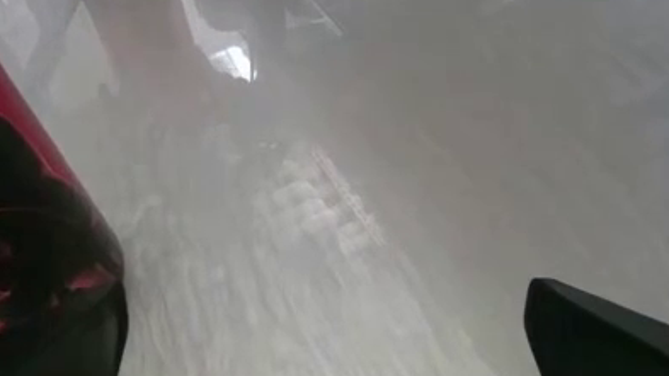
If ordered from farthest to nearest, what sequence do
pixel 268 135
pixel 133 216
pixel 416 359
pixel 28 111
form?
pixel 268 135 → pixel 133 216 → pixel 416 359 → pixel 28 111

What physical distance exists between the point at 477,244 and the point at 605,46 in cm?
12.8

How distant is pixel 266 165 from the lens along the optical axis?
9.44 inches

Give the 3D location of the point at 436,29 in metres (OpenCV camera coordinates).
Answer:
(0.051, -0.080, 0.288)

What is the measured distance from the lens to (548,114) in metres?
0.245

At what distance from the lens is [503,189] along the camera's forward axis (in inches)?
8.74

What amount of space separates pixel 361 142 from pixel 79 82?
16.0 cm

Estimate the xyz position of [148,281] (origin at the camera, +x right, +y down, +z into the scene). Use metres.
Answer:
(-0.072, 0.036, 0.207)

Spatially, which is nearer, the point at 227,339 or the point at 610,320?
the point at 610,320

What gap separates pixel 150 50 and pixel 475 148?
18.3cm

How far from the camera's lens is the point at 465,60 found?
272 millimetres

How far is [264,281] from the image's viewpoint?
0.667 ft

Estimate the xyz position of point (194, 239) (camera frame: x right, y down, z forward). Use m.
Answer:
(-0.057, 0.021, 0.218)

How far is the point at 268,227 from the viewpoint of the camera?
0.719 feet

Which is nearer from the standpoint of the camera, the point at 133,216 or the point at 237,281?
the point at 237,281

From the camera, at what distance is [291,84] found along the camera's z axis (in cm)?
27.2

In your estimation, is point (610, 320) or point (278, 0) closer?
point (610, 320)

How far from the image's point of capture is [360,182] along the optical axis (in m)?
0.230

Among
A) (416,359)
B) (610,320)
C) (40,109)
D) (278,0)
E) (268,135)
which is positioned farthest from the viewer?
(278,0)

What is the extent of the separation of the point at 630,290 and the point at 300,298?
11.1 centimetres

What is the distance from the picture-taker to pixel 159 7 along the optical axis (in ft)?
1.075

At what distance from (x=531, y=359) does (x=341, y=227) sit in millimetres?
81

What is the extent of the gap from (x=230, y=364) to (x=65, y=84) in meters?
0.192
